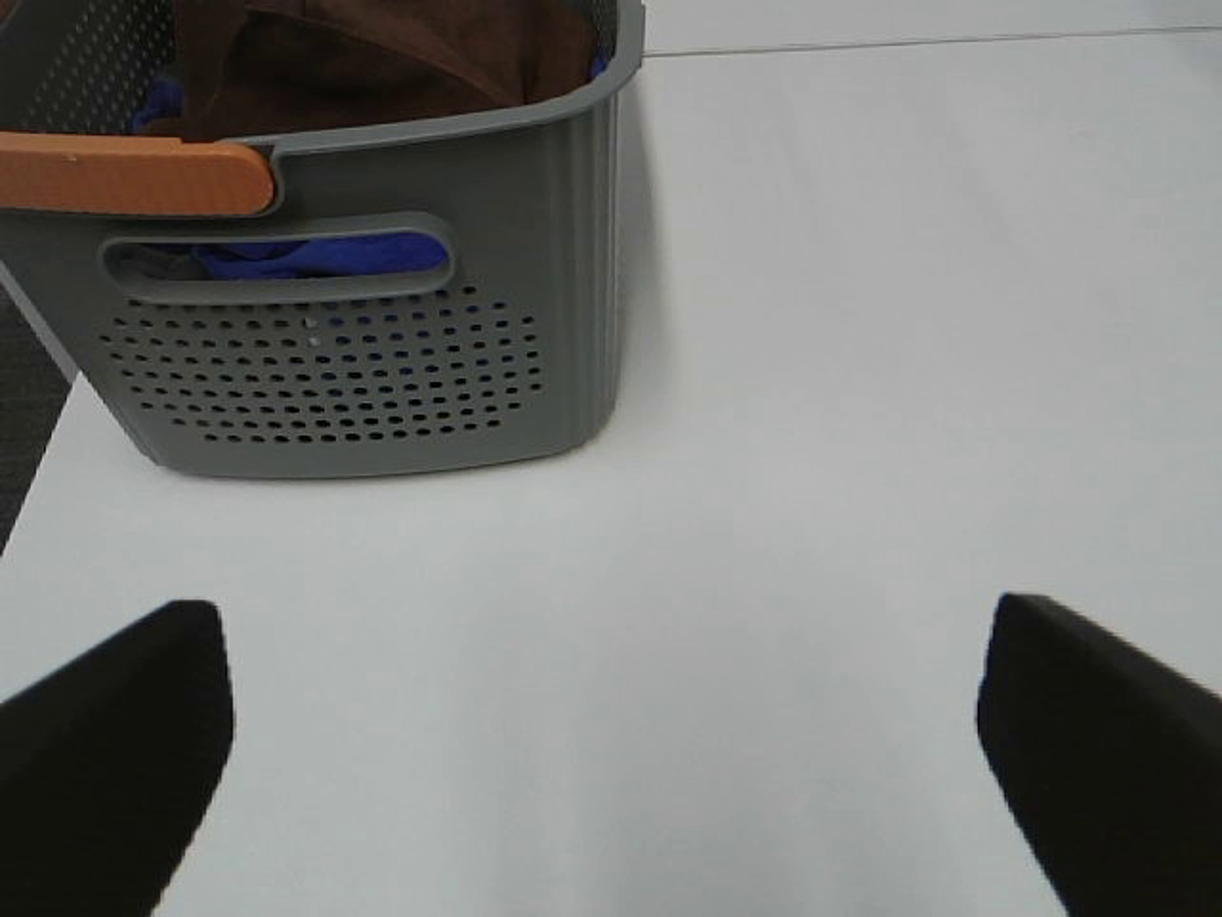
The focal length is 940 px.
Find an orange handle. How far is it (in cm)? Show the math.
Pixel: (136, 178)
Endpoints: (137, 214), (139, 136)
Span in the image = sqrt((139 - 137)**2 + (214 - 136)**2) = 78 px
Actual span ~ 2.5 cm
Depth = focal length * actual span / span in the image = 940 * 2.5 / 78 = 30.1 cm
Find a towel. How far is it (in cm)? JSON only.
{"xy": [361, 67], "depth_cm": 46.0}
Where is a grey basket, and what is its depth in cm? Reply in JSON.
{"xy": [361, 362], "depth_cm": 37.5}
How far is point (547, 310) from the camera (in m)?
0.369
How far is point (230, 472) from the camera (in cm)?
43.9
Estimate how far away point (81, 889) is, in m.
0.089
